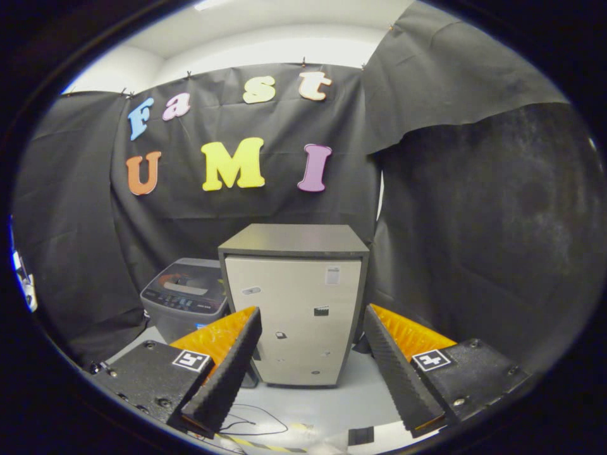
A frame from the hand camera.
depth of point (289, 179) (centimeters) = 105.5
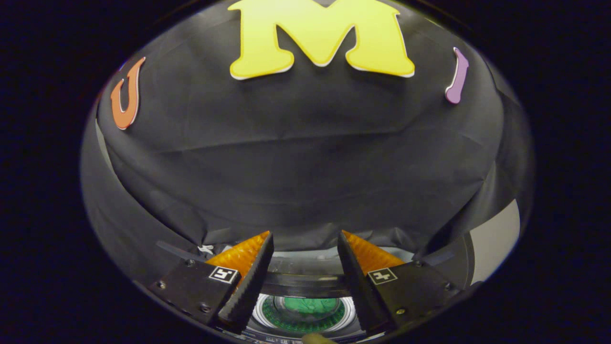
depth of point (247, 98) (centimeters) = 25.6
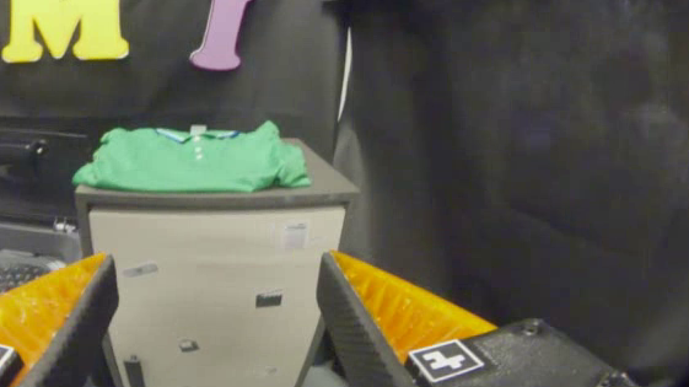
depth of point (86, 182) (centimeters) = 43.9
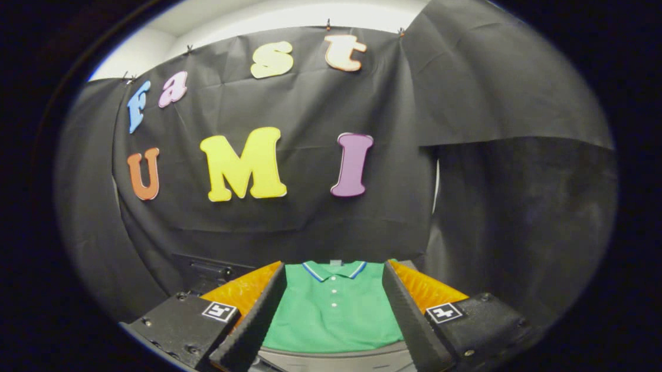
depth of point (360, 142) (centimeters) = 72.0
